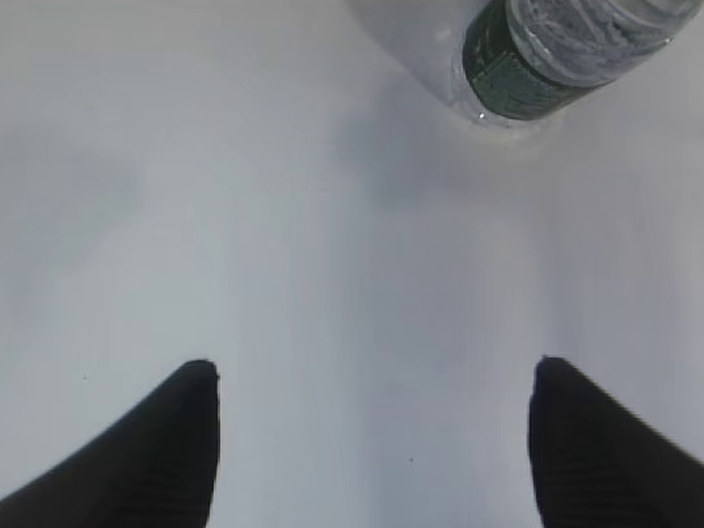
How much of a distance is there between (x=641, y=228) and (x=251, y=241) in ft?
0.67

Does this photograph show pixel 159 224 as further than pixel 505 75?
Yes

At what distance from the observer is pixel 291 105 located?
1.029 ft

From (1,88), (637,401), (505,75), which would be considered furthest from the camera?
(637,401)

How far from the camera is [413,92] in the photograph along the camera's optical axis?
0.32 meters

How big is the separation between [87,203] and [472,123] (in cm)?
19.1

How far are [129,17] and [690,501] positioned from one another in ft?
1.00

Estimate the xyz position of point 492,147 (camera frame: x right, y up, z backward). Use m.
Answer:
(0.072, 0.060, -0.329)

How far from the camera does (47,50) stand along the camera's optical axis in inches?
11.69

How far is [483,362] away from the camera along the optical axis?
32.6 cm

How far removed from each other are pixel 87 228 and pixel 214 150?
68mm

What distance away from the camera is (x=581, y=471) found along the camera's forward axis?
0.10 m

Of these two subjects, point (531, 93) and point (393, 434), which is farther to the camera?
point (393, 434)

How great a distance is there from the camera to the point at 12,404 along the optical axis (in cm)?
29.2

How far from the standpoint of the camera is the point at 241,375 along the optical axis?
30.8 cm

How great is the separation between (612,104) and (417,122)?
10.8 centimetres

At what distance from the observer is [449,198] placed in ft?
1.07

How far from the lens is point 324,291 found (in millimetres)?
314

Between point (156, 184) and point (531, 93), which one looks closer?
point (531, 93)

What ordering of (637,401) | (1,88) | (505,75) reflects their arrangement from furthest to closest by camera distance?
1. (637,401)
2. (1,88)
3. (505,75)

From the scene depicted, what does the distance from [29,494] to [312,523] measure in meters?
0.25

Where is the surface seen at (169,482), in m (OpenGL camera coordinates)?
(-0.026, -0.031, -0.095)

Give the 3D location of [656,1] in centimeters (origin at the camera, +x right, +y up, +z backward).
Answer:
(9.9, 8.5, -20.6)
